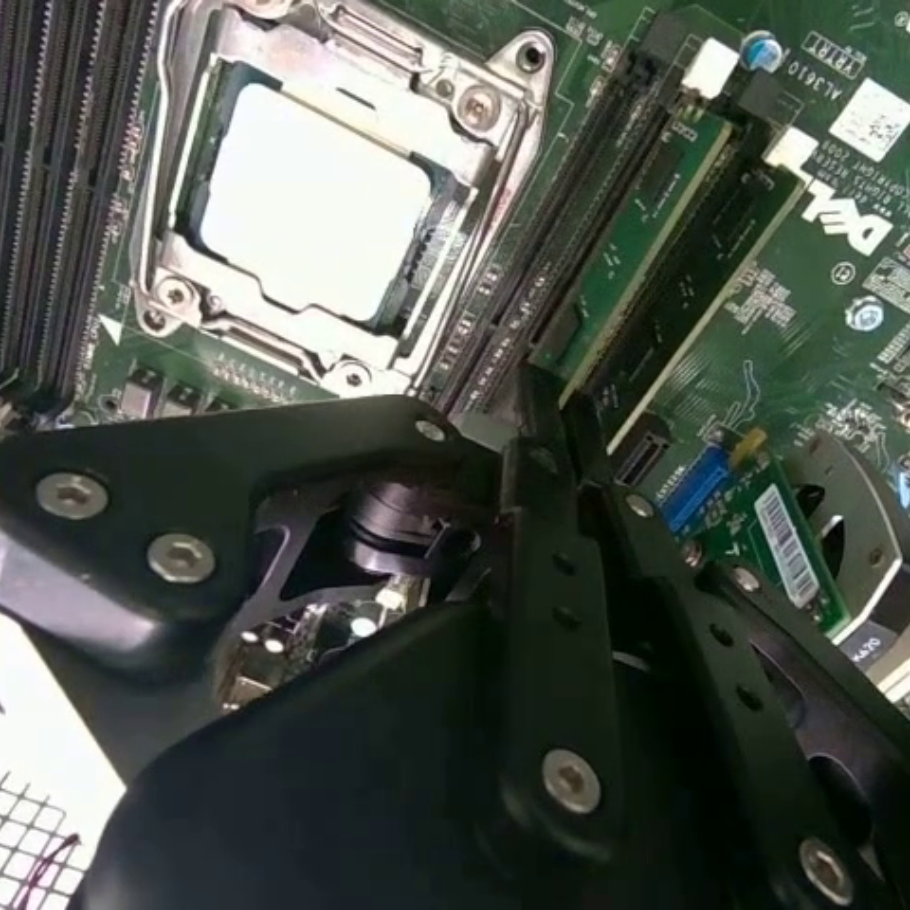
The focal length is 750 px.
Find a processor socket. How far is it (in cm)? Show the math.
Pixel: (342, 162)
Edges: (150, 165), (501, 224)
Apparent span = √((501 − 150)² + (224 − 165)²) = 356 px
Physical span ≈ 7.8 cm
Distance from the camera = focal length × physical span / apparent span = 750 × 7.8 / 356 = 16.4 cm
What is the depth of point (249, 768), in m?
0.060
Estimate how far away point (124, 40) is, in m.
0.152
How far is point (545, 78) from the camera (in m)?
0.149
